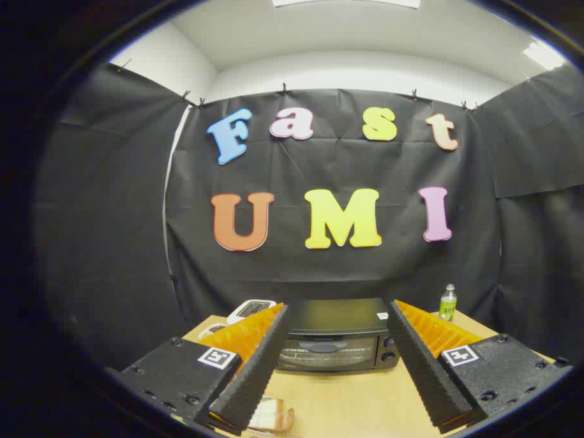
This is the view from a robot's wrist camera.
Q1. Tell me if the surface at (378,373) is farther away than the surface at (211,310). Answer yes or no.
A1. No

Q2. Work out how far the surface at (265,317) is from the camera's viewpoint. (Unit: centimeters) Roughly is fine. Leave out the unit.
A2. 13

Q3. Along the viewing direction, how far away is the surface at (419,339), in centimeters? Roughly is fine. Leave out the unit.
A3. 7

Q4. Depth-wise, the surface at (219,140) or the surface at (427,205): which comes first?
A4. surface at (427,205)

Q5. Taking depth into account, what's the distance between the surface at (346,152) and the surface at (419,339), in centimeters? Roughly is fine. Leave out the unit.
A5. 106

Q6. In this picture, how far from the camera is the surface at (346,152), in centimeters? Roughly is fine. Leave out the unit.
A6. 100

